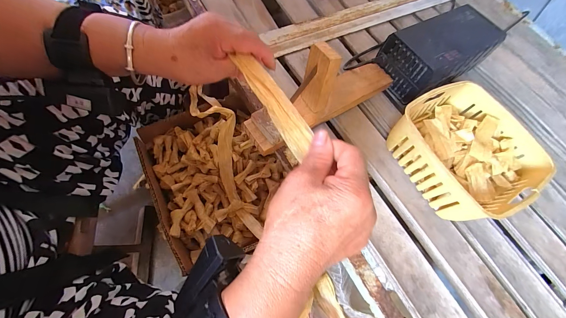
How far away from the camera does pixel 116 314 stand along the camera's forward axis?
27.7cm

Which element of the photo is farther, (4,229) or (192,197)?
(192,197)

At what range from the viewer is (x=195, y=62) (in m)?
0.253

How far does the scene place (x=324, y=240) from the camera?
6.56 inches

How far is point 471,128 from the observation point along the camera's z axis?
378 millimetres

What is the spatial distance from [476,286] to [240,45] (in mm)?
428

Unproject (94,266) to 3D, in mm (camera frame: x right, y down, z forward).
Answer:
(-264, 151, 352)

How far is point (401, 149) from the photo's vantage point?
0.375 m

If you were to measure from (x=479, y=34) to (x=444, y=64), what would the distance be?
132 millimetres

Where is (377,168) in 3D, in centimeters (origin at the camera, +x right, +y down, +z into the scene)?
(14.9, 1.4, 39.4)

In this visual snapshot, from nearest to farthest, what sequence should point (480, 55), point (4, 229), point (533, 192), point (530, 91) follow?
point (4, 229) → point (533, 192) → point (480, 55) → point (530, 91)

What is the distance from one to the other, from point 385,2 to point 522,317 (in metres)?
0.645

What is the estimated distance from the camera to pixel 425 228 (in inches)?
14.33

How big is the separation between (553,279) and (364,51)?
47.8 cm

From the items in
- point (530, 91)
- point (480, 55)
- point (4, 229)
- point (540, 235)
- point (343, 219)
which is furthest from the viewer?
point (530, 91)

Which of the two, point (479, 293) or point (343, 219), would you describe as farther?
point (479, 293)

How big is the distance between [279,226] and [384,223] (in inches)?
9.65

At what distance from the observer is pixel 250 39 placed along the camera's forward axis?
0.845ft

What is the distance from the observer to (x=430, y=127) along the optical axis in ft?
1.271

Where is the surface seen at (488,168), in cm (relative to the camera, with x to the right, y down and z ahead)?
(30.4, 1.4, 37.1)

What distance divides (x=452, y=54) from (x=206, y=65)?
15.66 inches

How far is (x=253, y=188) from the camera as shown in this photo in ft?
1.548

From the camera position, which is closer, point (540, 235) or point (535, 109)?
point (540, 235)
